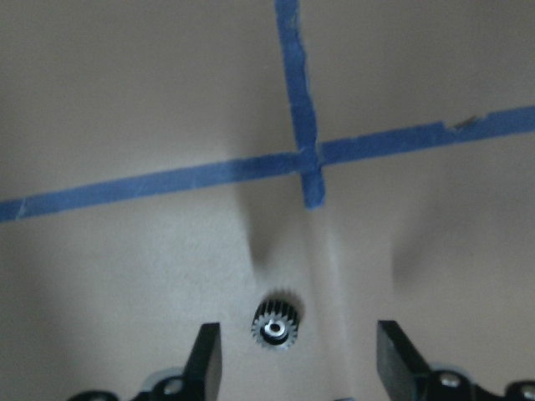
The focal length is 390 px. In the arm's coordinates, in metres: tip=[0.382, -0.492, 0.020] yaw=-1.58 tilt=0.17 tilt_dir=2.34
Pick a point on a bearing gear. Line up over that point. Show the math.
Bearing gear: pixel (275, 321)
Spot straight below the gripper: (301, 312)
Gap right in the image ≈ -0.012 m
Gap up in the image ≈ -0.003 m
Image right, in the arm's axes = (cos(yaw), sin(yaw)) = (cos(-1.58), sin(-1.58)) = (-0.009, -1.000)
Image up, in the arm's axes = (-sin(yaw), cos(yaw)) = (1.000, -0.009)
Move = gap right · image right + gap up · image up = -0.012 · (-0.009, -1.000) + (-0.003) · (1.000, -0.009) = (-0.003, 0.012) m
Goal = tip + move = (0.382, -0.492) + (-0.003, 0.012) = (0.379, -0.480) m
Length of the move = √((-0.003)² + 0.012²) = 0.012 m
Already lined up (within 0.02 m)? 0.012 < 0.02, so yes
